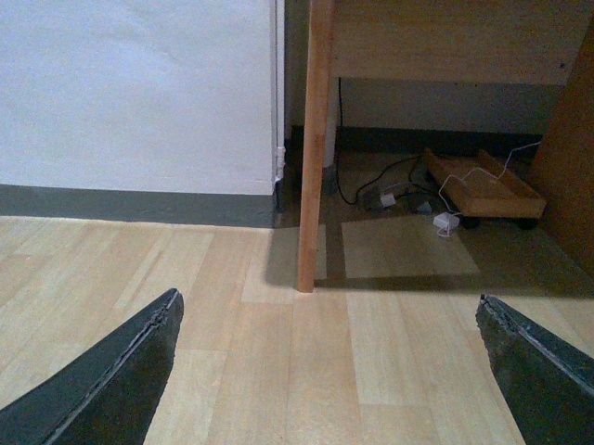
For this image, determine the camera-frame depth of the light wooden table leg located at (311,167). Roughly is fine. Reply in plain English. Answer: Looks like 0.70 m.
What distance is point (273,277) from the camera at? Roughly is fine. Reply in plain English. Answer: 0.92 m or so.
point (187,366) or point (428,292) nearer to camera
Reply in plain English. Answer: It looks like point (187,366) is nearer.
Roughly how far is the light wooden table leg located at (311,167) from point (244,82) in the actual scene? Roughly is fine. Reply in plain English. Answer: 0.32 m or so.
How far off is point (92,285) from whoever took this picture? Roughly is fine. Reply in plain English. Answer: The camera is 0.88 m from point (92,285).
